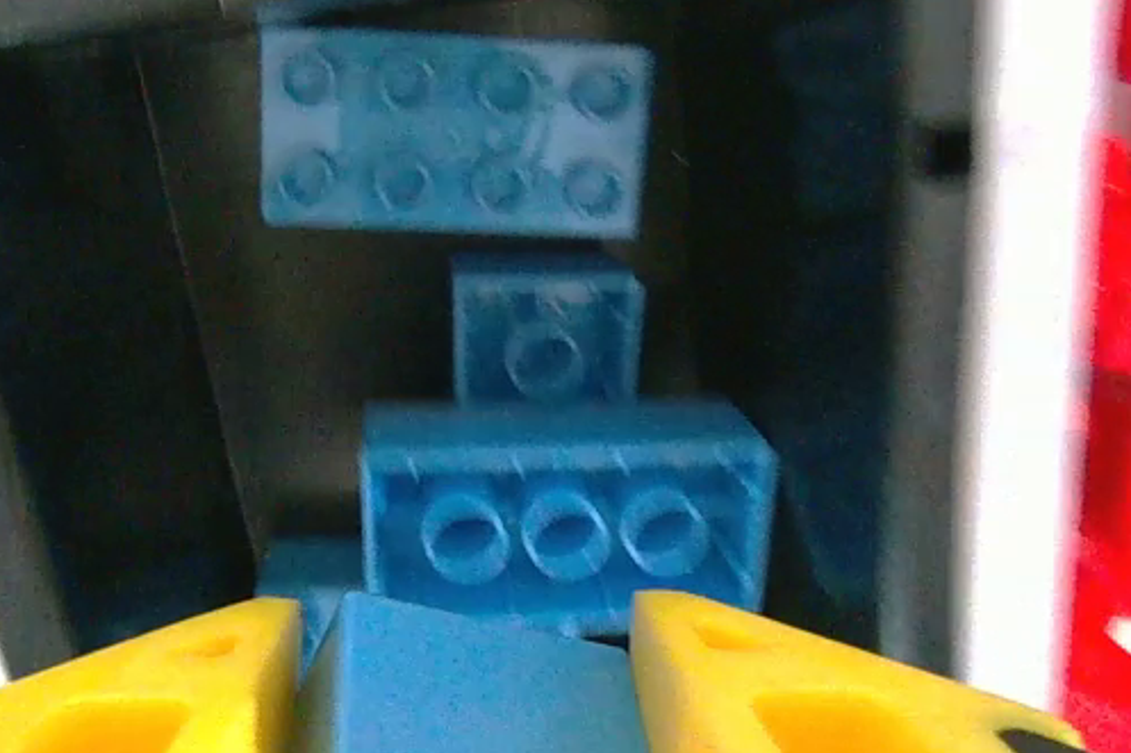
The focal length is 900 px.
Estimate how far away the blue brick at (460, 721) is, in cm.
8.1
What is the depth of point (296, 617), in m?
0.084
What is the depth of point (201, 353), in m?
0.175
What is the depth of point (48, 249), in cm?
11.5
